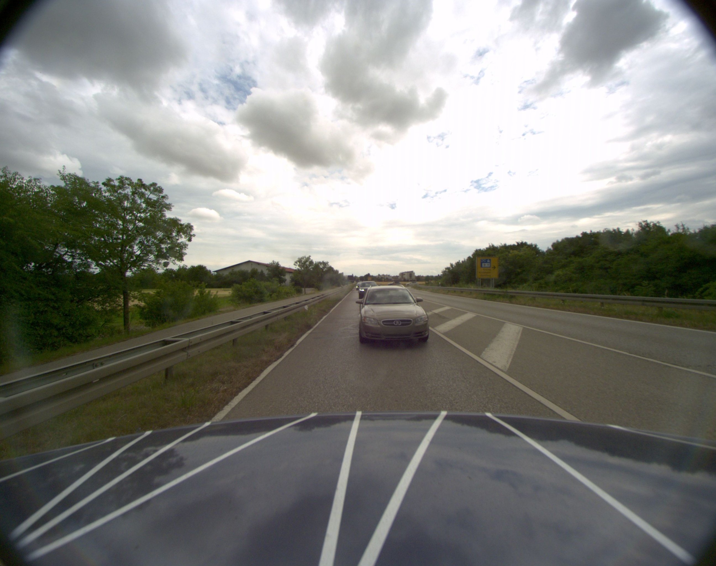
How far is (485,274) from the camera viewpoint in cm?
2336

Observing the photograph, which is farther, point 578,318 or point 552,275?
point 552,275

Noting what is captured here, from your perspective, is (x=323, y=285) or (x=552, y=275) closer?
(x=552, y=275)

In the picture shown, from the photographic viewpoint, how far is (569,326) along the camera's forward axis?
8407mm

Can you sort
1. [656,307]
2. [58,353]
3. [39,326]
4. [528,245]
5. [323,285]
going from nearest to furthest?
[39,326]
[58,353]
[656,307]
[528,245]
[323,285]

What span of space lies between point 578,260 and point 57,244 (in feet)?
108

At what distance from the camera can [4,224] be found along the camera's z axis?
4.75m

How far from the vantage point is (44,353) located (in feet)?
24.4

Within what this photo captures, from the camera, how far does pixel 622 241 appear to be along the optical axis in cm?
2252

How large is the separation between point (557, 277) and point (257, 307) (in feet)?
87.5

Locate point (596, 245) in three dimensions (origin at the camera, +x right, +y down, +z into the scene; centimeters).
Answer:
(2371, -402, 2514)

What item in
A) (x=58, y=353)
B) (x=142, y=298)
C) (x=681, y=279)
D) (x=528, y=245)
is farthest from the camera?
(x=528, y=245)

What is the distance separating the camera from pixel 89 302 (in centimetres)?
801

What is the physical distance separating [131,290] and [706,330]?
18.5 meters

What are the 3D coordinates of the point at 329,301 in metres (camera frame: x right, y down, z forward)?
(-2.27, 1.21, 18.98)

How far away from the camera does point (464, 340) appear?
6.91 metres

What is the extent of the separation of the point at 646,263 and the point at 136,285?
98.0 feet

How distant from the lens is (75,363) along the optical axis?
19.5ft

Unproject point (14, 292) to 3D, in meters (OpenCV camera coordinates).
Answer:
(-7.62, 0.16, 5.56)

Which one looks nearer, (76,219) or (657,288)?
(76,219)

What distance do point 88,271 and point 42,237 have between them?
2.66m

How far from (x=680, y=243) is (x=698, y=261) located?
1409 millimetres

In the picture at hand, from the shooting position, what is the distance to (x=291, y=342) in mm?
6834
